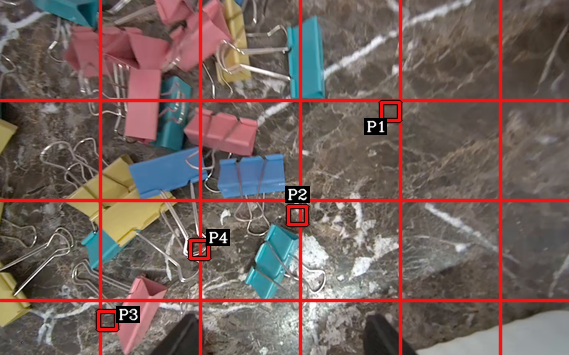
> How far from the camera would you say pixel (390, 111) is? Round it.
The camera is separated from pixel (390, 111) by 20 centimetres.
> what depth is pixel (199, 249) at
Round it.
The estimated depth of pixel (199, 249) from the camera is 21 centimetres.
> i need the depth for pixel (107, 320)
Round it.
From the lens, pixel (107, 320) is about 22 centimetres away.
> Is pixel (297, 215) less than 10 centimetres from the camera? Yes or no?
no
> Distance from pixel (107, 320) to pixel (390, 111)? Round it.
Pixel (107, 320) lies at a distance from pixel (390, 111) of about 29 centimetres.
